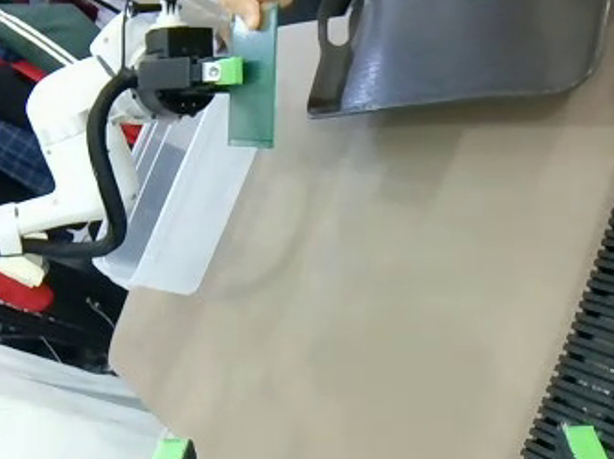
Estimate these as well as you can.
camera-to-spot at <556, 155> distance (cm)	52.2
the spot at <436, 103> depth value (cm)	62.8
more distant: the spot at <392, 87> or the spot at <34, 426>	spot at <34, 426>
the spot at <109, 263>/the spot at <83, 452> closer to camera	spot at <109, 263>
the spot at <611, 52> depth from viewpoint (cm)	51.1
